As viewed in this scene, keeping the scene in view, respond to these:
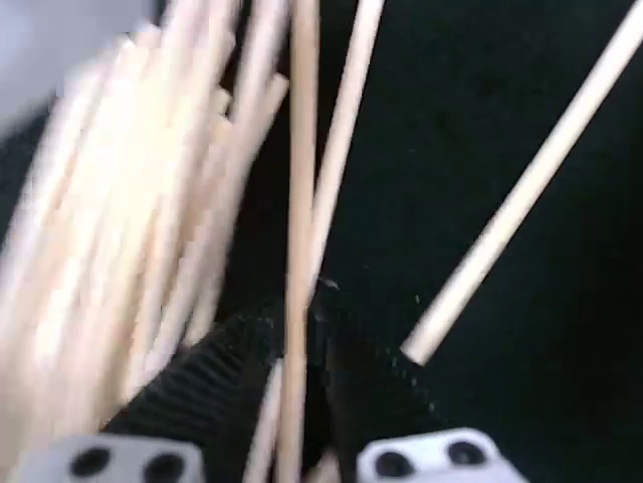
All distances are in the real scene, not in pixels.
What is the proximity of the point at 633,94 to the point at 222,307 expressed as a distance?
11.4cm

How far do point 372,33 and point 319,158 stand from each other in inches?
1.23

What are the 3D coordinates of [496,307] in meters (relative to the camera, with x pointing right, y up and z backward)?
(0.048, -0.019, -0.121)

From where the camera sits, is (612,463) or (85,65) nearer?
(85,65)

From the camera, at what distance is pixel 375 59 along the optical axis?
0.354 ft

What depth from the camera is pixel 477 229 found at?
0.12 metres

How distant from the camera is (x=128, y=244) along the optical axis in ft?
0.38

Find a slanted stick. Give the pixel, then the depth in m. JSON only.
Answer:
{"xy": [522, 191], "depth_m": 0.114}

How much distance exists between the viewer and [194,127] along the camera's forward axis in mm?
109

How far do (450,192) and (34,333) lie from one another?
11.5 centimetres

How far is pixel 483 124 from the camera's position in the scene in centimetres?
11.1

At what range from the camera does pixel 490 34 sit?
106 millimetres

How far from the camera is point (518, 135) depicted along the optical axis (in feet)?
0.36

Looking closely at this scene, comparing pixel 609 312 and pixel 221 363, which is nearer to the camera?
pixel 221 363

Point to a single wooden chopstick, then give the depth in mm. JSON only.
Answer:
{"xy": [299, 151], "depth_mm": 111}

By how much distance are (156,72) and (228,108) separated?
0.02 m

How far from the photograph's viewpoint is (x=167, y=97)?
0.354 feet

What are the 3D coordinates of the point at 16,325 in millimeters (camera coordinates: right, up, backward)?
(-79, -24, -121)
